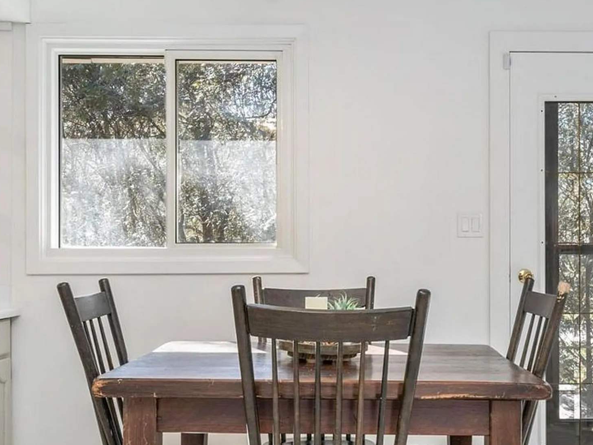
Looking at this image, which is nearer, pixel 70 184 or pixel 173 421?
pixel 173 421

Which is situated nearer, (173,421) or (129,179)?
(173,421)

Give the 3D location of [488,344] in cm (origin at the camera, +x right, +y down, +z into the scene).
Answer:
(87, 55, 333)

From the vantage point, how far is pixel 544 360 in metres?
2.10

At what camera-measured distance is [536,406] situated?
2.15 meters

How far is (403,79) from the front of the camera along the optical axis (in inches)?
135

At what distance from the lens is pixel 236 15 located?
3496 millimetres

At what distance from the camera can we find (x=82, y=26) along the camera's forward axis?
11.5ft

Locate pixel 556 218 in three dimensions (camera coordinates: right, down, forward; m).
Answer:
(1.19, -0.01, 3.37)

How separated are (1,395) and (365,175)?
1843 millimetres

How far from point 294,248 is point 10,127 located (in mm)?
1367

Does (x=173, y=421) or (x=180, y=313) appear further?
(x=180, y=313)

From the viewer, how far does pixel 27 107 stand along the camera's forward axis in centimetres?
349

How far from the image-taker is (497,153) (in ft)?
11.1

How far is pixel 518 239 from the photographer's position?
335 cm

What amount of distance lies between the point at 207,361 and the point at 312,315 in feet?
2.15

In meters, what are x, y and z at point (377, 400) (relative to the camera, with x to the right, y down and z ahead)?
(0.21, 0.46, 1.92)

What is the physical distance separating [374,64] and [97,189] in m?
1.40

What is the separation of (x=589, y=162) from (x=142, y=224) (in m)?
2.08

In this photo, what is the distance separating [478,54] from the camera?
11.2 ft

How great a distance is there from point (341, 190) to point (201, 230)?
67 centimetres
